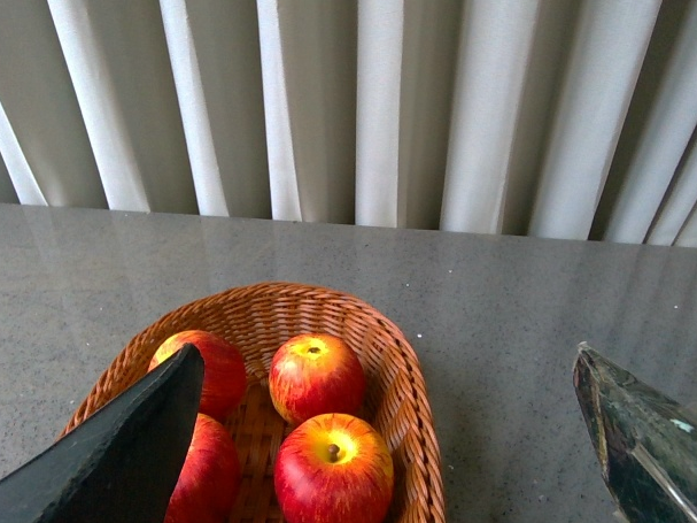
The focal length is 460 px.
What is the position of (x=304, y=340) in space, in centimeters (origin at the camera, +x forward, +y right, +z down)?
(34.6, -3.3, 6.0)

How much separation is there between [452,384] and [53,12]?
0.635m

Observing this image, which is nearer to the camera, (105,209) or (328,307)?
(328,307)

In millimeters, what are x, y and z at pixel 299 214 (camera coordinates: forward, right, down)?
(679, -73, -70)

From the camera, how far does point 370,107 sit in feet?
1.912

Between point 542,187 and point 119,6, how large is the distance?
609mm

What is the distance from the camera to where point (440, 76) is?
23.21 inches

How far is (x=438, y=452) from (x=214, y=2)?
1.812 feet

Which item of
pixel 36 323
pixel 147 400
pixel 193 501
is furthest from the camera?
pixel 36 323

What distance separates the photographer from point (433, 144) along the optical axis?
0.636m

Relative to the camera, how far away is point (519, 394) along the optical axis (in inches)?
16.23

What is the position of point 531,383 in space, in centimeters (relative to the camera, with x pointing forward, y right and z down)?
(42.3, 16.9, 11.2)

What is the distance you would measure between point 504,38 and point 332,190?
0.976ft

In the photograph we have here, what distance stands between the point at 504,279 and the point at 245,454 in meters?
0.377

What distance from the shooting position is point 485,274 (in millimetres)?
580

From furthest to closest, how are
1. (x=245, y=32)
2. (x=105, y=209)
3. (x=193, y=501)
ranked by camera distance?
(x=105, y=209)
(x=245, y=32)
(x=193, y=501)

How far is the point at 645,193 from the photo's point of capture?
23.96 inches

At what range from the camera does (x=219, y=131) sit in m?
0.629

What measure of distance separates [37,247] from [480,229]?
0.631 metres

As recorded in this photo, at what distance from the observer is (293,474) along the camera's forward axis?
0.253m

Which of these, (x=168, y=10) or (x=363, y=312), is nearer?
(x=363, y=312)

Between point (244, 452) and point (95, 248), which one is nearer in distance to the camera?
point (244, 452)

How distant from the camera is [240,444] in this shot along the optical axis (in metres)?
0.342
